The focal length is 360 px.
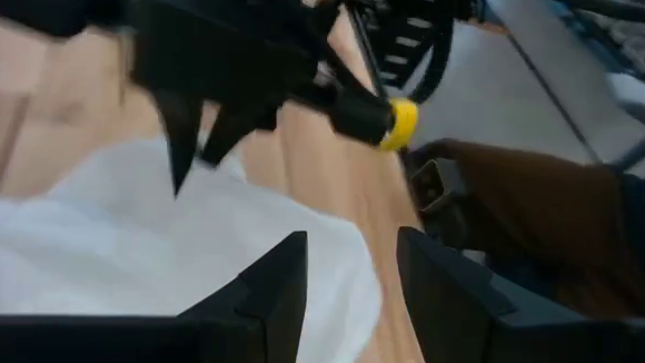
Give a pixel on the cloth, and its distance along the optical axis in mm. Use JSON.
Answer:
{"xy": [97, 236], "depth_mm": 263}

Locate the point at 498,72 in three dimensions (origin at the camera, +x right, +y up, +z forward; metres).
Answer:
(1.053, 0.648, 2.151)

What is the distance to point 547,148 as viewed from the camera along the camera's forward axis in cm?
185.5

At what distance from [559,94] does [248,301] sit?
2.633 m

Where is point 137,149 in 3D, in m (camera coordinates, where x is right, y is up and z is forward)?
(-0.163, 0.028, 0.315)

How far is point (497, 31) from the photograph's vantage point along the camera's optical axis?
8.202 feet

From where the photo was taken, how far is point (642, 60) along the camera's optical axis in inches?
90.78

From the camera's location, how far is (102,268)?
0.833 feet

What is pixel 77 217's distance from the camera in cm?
26.5

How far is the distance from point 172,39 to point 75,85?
0.852 ft

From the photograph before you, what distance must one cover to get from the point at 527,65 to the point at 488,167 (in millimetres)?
2087

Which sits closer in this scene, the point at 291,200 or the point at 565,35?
the point at 291,200

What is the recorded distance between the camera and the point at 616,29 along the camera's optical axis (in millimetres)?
2492

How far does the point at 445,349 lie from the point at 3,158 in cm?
33.9

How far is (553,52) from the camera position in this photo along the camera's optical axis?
99.61 inches

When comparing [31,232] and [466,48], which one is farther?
[466,48]

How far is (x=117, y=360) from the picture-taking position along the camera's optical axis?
34 millimetres

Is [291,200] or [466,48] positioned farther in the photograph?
[466,48]
